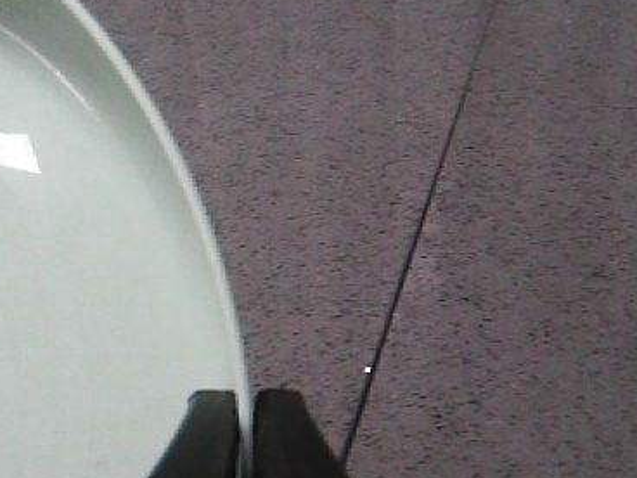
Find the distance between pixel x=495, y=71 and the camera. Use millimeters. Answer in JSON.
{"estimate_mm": 554}
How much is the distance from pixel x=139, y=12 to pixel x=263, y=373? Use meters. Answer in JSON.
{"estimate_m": 0.375}
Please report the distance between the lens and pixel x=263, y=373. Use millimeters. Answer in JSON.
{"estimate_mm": 364}
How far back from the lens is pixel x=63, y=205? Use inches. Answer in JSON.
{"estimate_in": 5.7}
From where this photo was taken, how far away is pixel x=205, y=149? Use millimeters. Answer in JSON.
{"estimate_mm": 495}
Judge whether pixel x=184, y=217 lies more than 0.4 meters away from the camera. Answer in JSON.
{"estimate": false}
